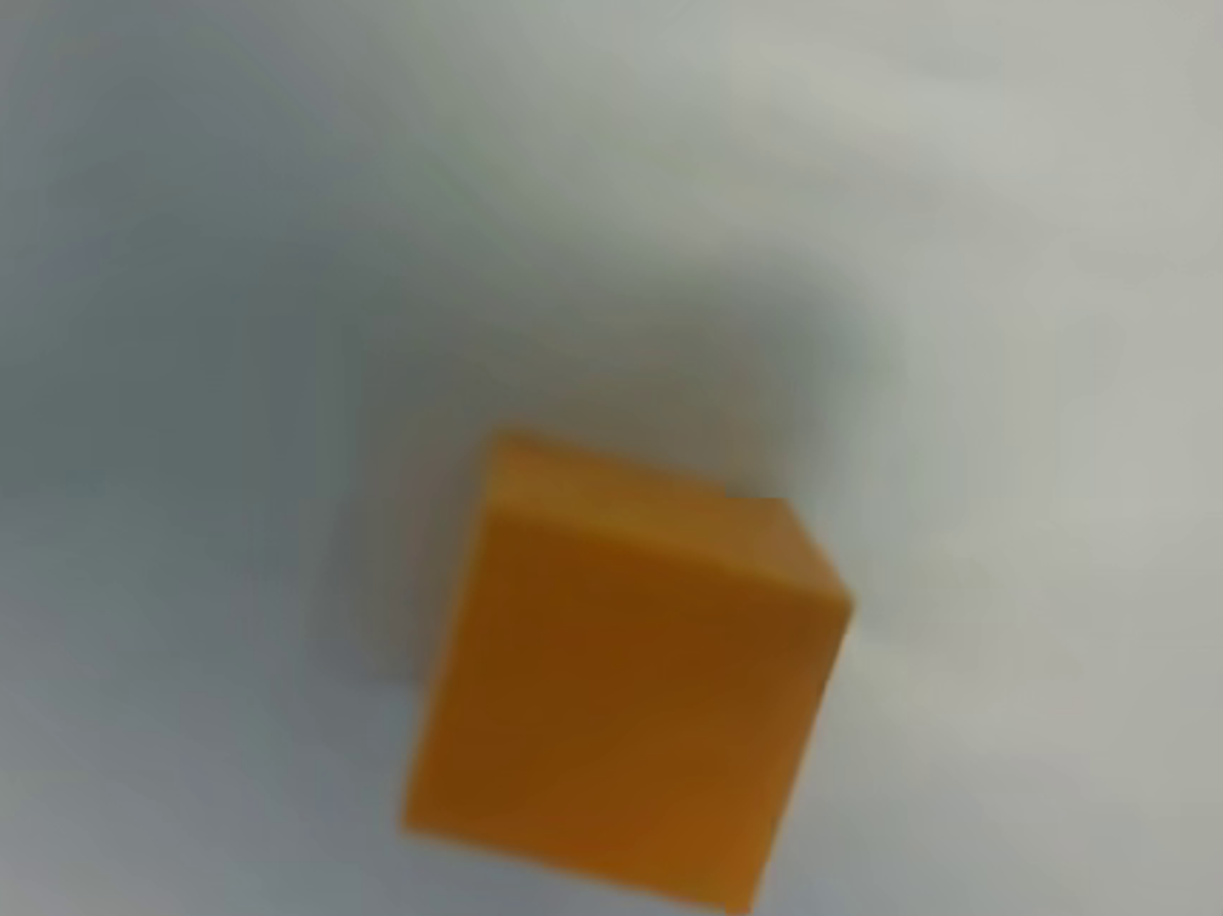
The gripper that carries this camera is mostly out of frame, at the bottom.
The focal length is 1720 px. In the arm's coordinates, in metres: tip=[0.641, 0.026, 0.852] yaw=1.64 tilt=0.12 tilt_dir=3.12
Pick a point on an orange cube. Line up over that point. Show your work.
Orange cube: pixel (647, 635)
Spot straight below the gripper: (581, 580)
Error right in the image: about 0.007 m
Error up in the image: about -0.006 m
Image right, in the arm's axes = (cos(yaw), sin(yaw)) = (cos(1.64), sin(1.64)) = (-0.069, 0.998)
Image up, in the arm's axes = (-sin(yaw), cos(yaw)) = (-0.998, -0.069)
Move = error right * image right + error up * image up = 0.007 * (-0.069, 0.998) + (-0.006) * (-0.998, -0.069) = (0.006, 0.007) m
New position = tip + move = (0.641, 0.026) + (0.006, 0.007) = (0.647, 0.033) m
Length of the move = sqrt(0.006^2 + 0.007^2) = 0.009 m
Lined up already (within 0.02 m)? 0.009 < 0.02, so yes
